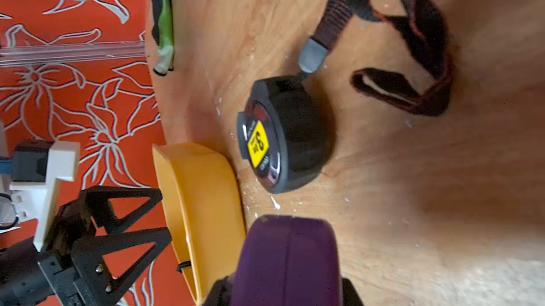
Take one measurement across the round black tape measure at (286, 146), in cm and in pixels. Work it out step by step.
Actual span ≈ 6.0 cm
Opposite edges: (254, 82), (305, 183)
Span in pixels = √((305 - 254)² + (183 - 82)²) = 113 px
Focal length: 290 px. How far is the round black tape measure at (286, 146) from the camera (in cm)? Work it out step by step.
Depth = focal length × actual span / span in pixels = 290 × 6.0 / 113 = 15.4 cm
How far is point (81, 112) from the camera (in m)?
0.818
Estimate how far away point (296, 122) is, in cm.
14.8
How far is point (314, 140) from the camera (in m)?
0.151
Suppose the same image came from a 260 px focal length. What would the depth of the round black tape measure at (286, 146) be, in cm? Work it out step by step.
Depth = focal length × actual span / span in pixels = 260 × 6.0 / 113 = 13.8 cm
